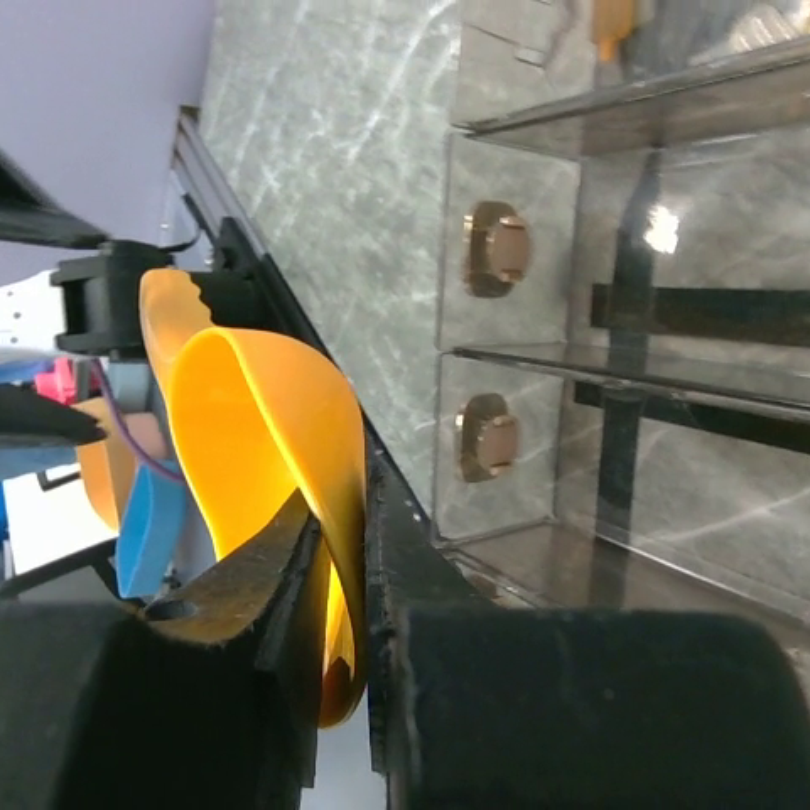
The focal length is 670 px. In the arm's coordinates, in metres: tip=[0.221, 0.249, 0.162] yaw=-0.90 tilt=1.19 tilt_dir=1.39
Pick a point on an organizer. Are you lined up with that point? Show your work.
Organizer: pixel (670, 338)
Spot straight below the gripper: (737, 433)
Gap right in the picture ~ -0.026 m
Gap up in the picture ~ 0.031 m
Picture right, in the arm's axes = (cos(yaw), sin(yaw)) = (cos(-0.90), sin(-0.90)) = (0.622, -0.783)
Picture up, in the arm's axes = (-sin(yaw), cos(yaw)) = (0.783, 0.622)
Move = gap right * picture right + gap up * picture up = -0.026 * (0.622, -0.783) + 0.031 * (0.783, 0.622) = (0.008, 0.040) m
New position = tip + move = (0.221, 0.249) + (0.008, 0.040) = (0.229, 0.289) m
Length of the move = sqrt(0.008**2 + 0.040**2) = 0.041 m
Lined up (within 0.02 m)? 0.041 >= 0.02, so no
